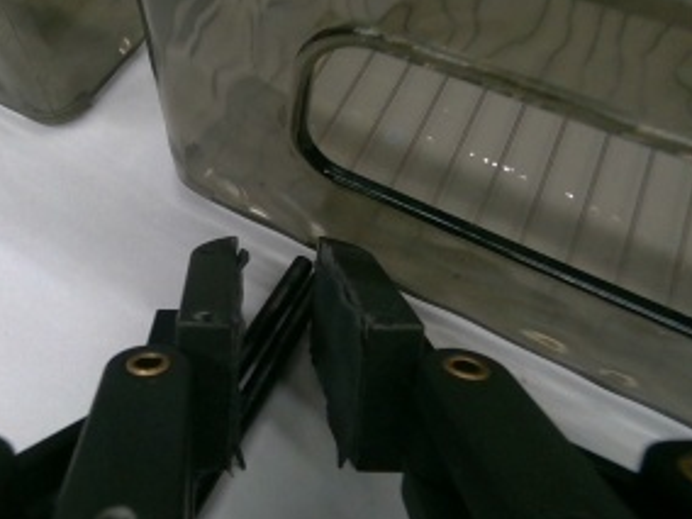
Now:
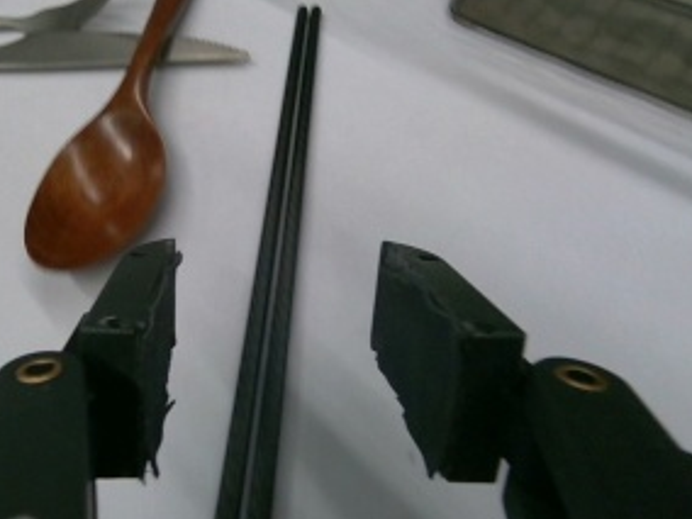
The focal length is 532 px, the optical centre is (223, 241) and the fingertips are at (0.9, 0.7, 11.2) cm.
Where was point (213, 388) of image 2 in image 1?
out of view
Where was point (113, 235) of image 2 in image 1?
out of view
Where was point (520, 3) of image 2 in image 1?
[265, 186]
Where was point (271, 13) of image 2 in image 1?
out of view
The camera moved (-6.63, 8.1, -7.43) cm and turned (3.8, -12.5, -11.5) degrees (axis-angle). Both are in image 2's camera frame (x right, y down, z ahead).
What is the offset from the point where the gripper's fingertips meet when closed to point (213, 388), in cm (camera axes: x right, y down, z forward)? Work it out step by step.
Same point in image 1: out of view, so can't triangulate
Depth by eye ≈ 13.9 cm
Right of the camera = (x − centre x) × depth ÷ focal length = (213 − 223) × 13.9 ÷ 532 = -0.3 cm
Down from the camera = (y − centre y) × depth ÷ focal length = (388 − 241) × 13.9 ÷ 532 = 3.8 cm
From the fingertips = (right, down, depth) − fingertips = (-0.3, 3.8, 13.9) − (0.9, 0.7, 11.2) = (-1.2, 3.1, 2.7) cm
Between the fingers? no
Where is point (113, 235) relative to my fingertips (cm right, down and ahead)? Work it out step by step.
Same point in image 1: out of view, so can't triangulate
Depth by eye ≈ 15.8 cm
Right of the camera = (x − centre x) × depth ÷ focal length = (113 − 223) × 15.8 ÷ 532 = -3.3 cm
Down from the camera = (y − centre y) × depth ÷ focal length = (235 − 241) × 15.8 ÷ 532 = -0.2 cm
From the fingertips = (right, down, depth) − fingertips = (-3.3, -0.2, 15.8) − (0.9, 0.7, 11.2) = (-4.2, -0.9, 4.6) cm
Between the fingers? no
